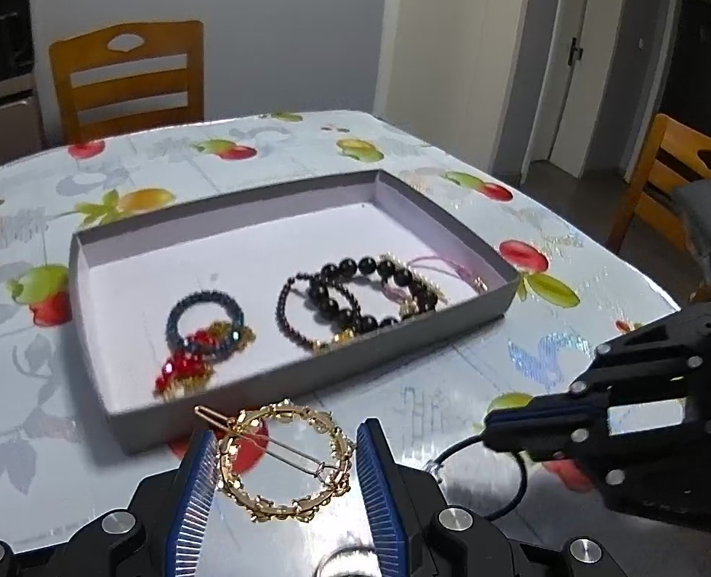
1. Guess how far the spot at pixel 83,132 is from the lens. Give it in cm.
About 96.2 centimeters.
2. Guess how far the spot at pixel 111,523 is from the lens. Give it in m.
About 0.067 meters.
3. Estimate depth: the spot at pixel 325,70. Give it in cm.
About 156.4 centimeters.
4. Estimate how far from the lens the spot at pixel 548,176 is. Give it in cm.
About 299.4 centimeters.
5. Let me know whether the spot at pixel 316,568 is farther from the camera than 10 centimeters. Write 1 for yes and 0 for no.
1
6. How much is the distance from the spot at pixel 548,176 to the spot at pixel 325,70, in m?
About 2.081 meters.
